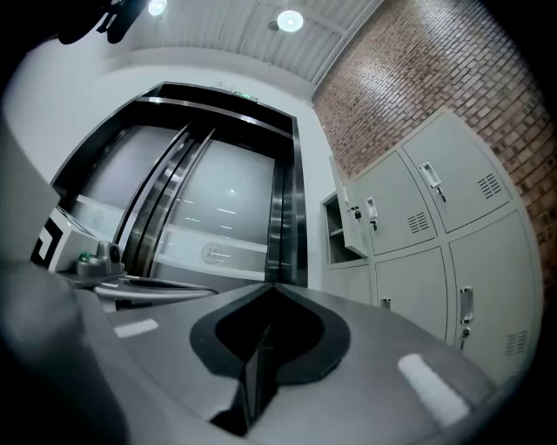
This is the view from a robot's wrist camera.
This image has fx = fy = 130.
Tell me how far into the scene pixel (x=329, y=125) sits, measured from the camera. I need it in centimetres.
169.7 cm
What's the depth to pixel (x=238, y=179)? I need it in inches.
40.8 in
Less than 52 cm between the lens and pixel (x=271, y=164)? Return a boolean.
false
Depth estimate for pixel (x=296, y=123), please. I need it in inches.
56.0 in
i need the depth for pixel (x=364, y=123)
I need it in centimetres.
107.8 cm
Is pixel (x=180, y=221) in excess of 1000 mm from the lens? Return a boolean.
false
